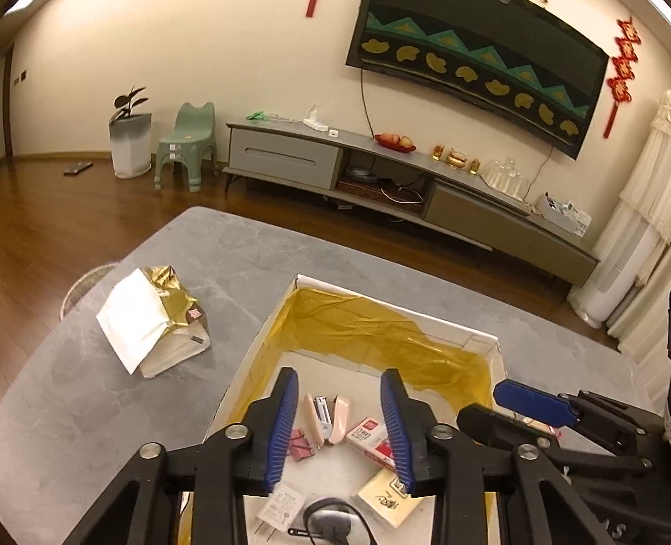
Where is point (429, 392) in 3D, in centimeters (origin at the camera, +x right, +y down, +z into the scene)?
(11.9, 14.9, 33.4)

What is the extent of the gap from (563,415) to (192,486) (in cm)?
18.9

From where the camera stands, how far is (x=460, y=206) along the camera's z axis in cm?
134.7

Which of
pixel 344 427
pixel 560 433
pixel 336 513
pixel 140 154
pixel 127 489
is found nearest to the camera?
pixel 127 489

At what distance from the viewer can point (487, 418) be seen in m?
0.114

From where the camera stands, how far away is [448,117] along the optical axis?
141.4 cm

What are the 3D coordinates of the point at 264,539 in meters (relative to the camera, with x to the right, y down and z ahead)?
(-0.064, 0.231, 0.171)

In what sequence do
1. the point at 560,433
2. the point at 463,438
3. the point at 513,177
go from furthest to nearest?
1. the point at 513,177
2. the point at 560,433
3. the point at 463,438

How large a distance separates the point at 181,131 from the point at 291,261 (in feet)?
5.470

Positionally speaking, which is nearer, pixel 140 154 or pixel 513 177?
pixel 513 177

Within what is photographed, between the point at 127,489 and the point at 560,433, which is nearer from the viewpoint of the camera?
the point at 127,489

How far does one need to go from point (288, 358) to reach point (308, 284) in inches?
4.42

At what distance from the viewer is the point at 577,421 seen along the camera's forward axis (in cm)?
11.2

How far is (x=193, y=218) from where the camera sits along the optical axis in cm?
55.1

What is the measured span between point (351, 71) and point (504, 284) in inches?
58.43

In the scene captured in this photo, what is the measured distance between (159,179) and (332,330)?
1.782 m

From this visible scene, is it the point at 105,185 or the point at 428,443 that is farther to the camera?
the point at 105,185

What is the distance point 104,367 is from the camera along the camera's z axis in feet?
0.866

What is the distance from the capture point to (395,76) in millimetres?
1274

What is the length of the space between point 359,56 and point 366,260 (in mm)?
1327

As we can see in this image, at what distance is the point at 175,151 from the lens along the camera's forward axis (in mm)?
1443

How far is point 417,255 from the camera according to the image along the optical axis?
149.6 centimetres

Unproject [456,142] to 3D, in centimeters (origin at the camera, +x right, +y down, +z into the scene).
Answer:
(69.5, -76.9, 149.1)
